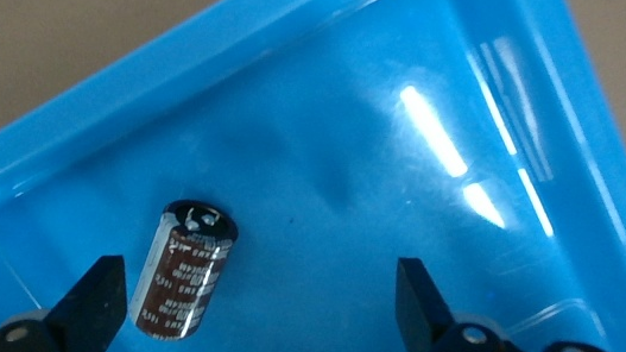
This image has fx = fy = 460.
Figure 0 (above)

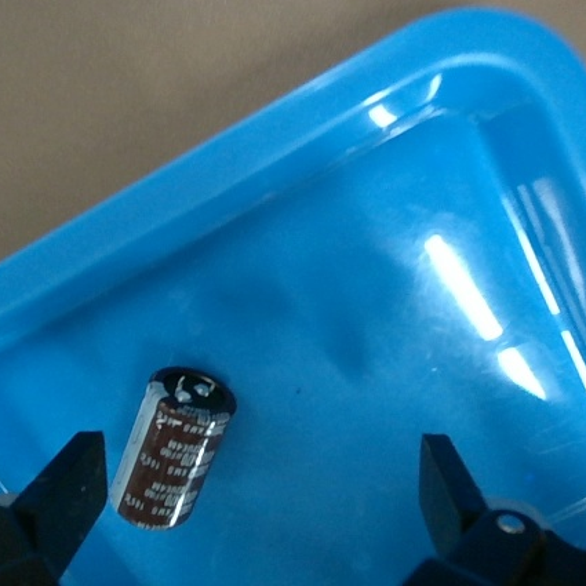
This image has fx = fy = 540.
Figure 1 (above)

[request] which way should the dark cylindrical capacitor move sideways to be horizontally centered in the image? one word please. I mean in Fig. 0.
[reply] right
